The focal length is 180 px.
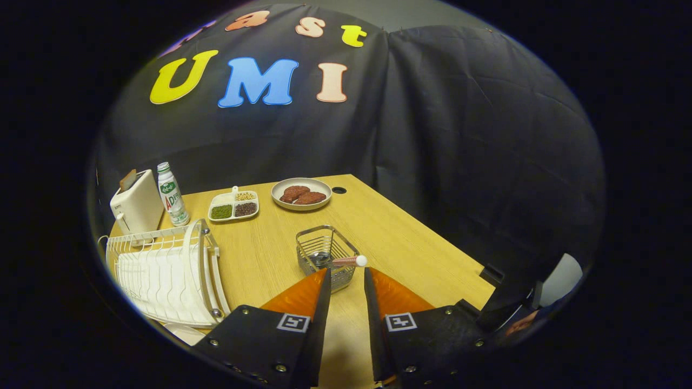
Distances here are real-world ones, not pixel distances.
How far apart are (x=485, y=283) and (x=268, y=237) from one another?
524 millimetres

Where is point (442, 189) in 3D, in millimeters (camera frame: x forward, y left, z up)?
(794, -458, 70)

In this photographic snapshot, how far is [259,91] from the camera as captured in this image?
1.823ft

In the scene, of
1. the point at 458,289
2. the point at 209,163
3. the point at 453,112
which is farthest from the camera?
the point at 453,112

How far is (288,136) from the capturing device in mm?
751

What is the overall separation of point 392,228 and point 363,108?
794mm

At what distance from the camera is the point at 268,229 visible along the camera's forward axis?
41.3 cm

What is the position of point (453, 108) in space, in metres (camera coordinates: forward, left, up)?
(0.622, -0.493, 0.510)

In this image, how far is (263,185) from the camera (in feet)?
2.08

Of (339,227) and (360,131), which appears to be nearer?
(339,227)

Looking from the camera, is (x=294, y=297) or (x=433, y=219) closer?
(x=294, y=297)

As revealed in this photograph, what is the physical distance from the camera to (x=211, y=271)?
0.768ft

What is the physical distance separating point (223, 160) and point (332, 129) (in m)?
0.56

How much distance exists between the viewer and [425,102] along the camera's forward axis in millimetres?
722

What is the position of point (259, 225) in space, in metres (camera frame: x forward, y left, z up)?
(0.424, 0.240, -0.071)

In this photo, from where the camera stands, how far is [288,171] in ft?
2.72

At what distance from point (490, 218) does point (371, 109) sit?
2.998 ft

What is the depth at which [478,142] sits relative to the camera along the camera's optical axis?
1.928 feet

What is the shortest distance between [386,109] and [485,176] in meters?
0.68

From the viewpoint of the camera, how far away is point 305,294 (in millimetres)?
97

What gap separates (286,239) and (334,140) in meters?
0.68

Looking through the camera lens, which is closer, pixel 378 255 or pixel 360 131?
pixel 378 255

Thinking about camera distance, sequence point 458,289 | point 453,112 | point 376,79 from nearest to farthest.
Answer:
point 458,289 < point 453,112 < point 376,79
